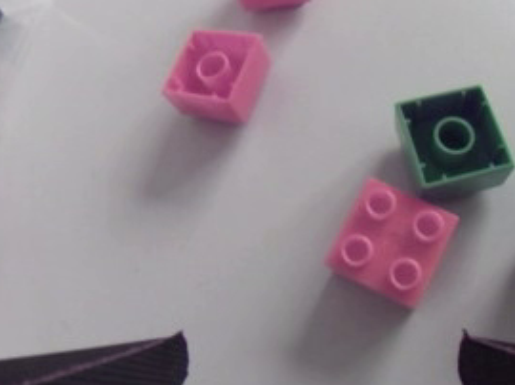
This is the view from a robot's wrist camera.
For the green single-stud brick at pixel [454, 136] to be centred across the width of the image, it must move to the left.
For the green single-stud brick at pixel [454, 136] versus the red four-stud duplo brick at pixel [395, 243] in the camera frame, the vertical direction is up.
